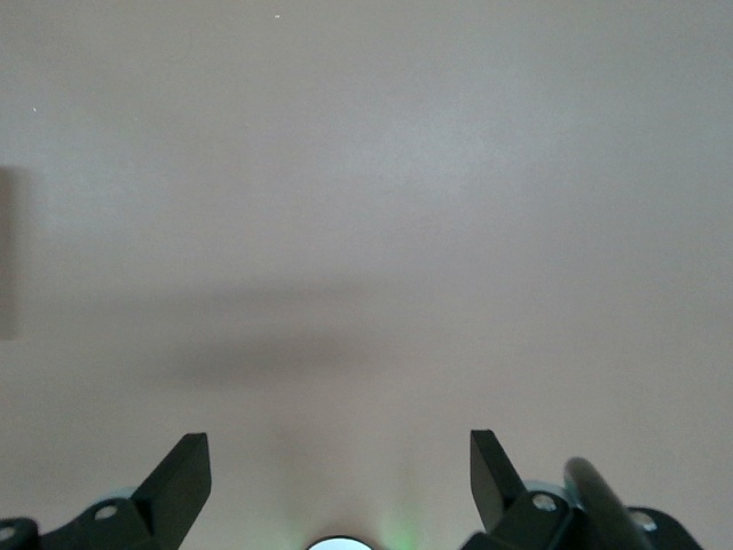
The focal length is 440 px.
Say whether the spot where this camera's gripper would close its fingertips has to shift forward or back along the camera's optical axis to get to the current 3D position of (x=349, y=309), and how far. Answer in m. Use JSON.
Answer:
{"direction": "forward", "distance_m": 0.495}

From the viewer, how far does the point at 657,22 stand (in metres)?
0.59

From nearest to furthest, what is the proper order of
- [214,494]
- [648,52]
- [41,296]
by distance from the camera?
[648,52] → [41,296] → [214,494]

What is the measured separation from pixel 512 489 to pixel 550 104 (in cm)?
61.4

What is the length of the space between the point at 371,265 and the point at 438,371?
0.19m

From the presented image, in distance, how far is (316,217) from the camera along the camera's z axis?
2.097 ft

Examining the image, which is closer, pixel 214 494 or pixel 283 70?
pixel 283 70

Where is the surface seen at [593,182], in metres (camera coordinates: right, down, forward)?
(0.320, -0.134, 0.627)

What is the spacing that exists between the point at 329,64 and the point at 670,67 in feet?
1.54

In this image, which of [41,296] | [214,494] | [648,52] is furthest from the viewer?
[214,494]

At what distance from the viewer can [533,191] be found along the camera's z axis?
0.63m

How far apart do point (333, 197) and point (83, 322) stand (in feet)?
1.40

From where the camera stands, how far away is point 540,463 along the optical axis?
69.3 centimetres

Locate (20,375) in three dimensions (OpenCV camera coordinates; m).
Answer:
(-0.541, 0.152, 0.679)

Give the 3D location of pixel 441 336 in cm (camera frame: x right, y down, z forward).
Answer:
(10.8, 8.9, 66.3)

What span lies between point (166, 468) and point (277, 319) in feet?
1.78

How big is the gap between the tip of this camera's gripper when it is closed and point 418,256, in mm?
497

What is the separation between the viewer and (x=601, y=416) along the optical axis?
0.68 meters

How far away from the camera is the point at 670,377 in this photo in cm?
67.0

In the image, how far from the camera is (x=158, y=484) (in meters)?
0.12

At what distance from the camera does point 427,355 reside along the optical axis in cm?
66.8

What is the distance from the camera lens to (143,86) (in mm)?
614

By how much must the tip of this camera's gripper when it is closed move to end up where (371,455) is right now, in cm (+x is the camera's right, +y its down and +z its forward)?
(1.4, 22.1, 53.0)

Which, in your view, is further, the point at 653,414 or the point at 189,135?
the point at 653,414

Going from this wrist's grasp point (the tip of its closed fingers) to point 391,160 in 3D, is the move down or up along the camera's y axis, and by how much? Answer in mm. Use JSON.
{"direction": "up", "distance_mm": 223}

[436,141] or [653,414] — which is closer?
[436,141]
